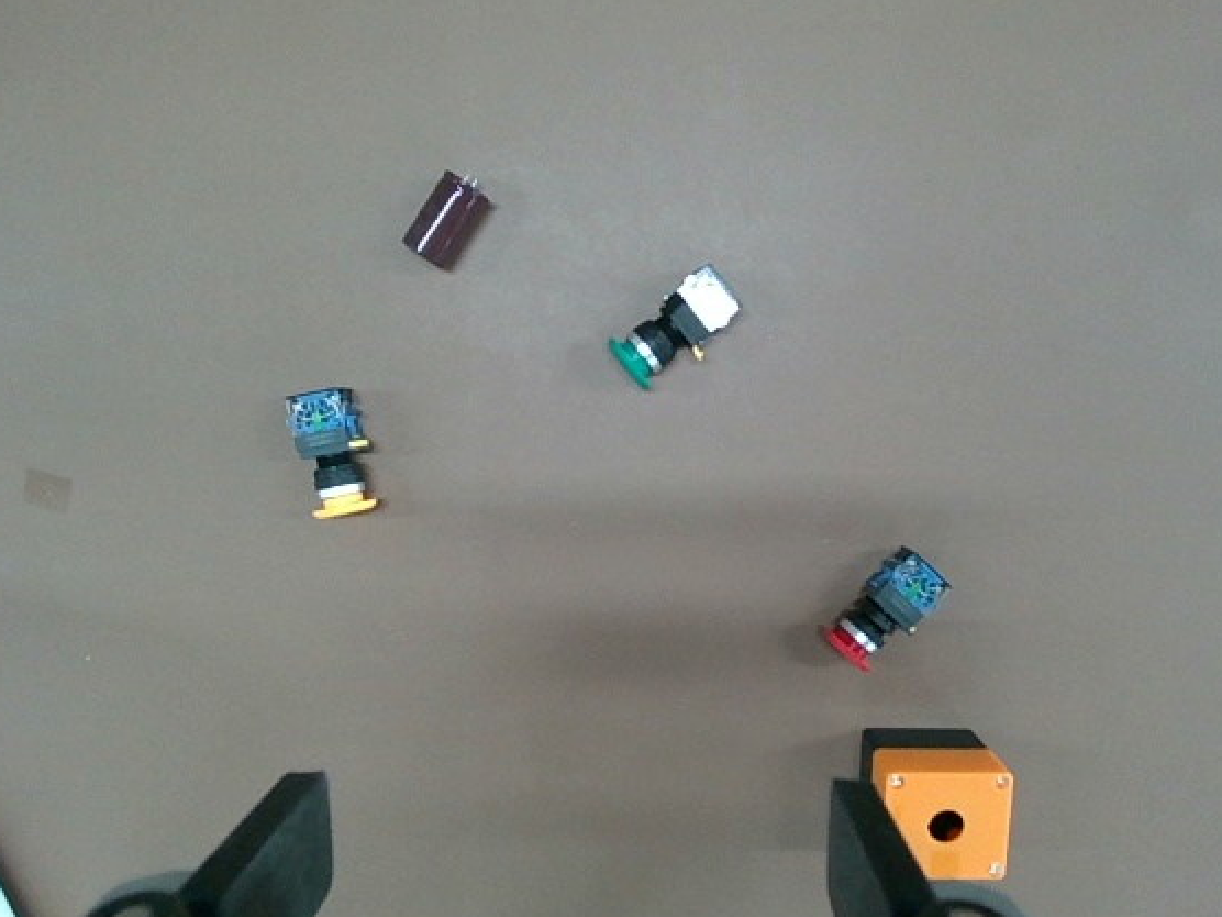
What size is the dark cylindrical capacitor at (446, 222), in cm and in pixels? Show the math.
Actual size ≈ 5.4 cm
Edge pixels: (425, 256), (474, 178)
Size in the image = √((474 - 425)² + (256 - 178)²) = 92 px
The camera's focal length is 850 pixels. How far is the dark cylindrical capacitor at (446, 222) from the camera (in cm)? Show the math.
Distance = focal length × actual size / size in the image = 850 × 5.4 / 92 = 49.9 cm
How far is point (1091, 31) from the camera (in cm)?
50.3
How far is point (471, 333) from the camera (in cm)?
53.5
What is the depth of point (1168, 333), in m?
0.529
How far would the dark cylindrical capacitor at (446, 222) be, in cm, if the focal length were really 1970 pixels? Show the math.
Distance = focal length × actual size / size in the image = 1970 × 5.4 / 92 = 115.6 cm
